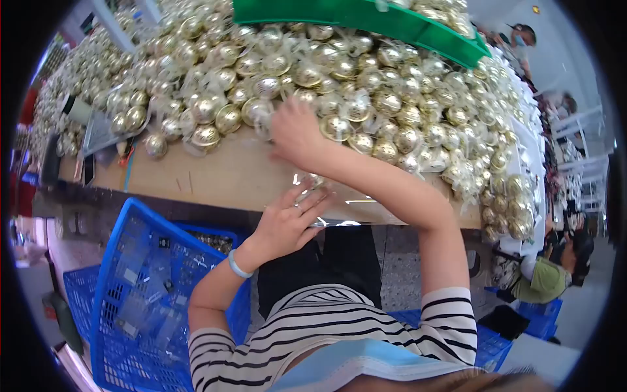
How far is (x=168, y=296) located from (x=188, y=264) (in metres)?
0.21

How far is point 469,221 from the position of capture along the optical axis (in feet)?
1.45

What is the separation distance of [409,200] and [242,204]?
30.3 cm

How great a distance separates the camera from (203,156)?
370mm

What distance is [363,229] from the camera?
609mm

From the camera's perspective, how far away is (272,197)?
1.319ft

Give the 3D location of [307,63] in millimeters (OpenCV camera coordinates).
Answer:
(-17, -251, 314)

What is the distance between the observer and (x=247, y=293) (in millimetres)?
356

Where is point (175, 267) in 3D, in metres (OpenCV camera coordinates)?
(-0.642, 0.315, 0.703)

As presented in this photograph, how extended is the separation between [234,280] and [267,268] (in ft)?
1.09

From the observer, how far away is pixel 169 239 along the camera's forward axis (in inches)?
26.52

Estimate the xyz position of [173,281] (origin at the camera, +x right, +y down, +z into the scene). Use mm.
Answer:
(-640, 375, 670)

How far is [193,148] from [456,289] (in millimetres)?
535

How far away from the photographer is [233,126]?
35.5 centimetres

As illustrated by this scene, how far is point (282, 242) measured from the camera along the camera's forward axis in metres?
0.32

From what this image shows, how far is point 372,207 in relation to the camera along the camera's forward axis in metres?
0.41
